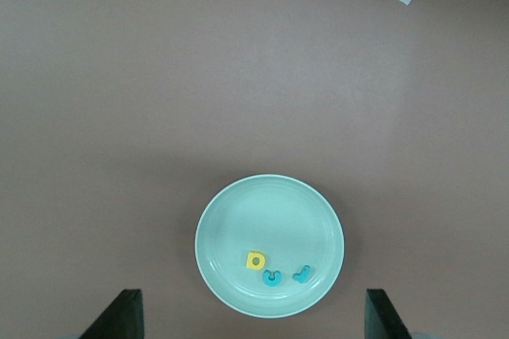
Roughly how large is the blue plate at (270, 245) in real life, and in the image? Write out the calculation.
True span ≈ 19.6 cm
Opposite edges: (195, 246), (343, 246)
Span in the image = 343 - 195 = 148 px
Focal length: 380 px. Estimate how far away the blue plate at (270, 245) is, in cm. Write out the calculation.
Distance = focal length × true span / span in the image = 380 × 19.6 / 148 = 50.3 cm
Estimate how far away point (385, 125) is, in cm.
50.4
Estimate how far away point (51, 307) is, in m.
0.537
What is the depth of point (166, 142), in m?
0.510
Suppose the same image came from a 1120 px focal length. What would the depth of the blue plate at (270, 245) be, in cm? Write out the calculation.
Distance = focal length × true span / span in the image = 1120 × 19.6 / 148 = 148.3 cm
